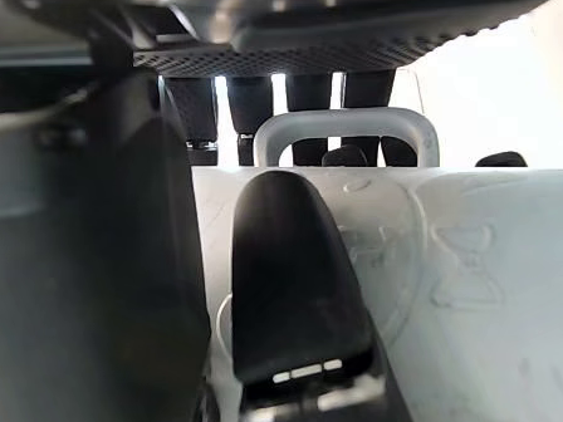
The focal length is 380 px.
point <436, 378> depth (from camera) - 83 mm
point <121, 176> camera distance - 48 mm
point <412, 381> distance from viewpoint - 82 mm
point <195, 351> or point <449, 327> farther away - Point <449, 327>
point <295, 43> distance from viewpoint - 59 mm
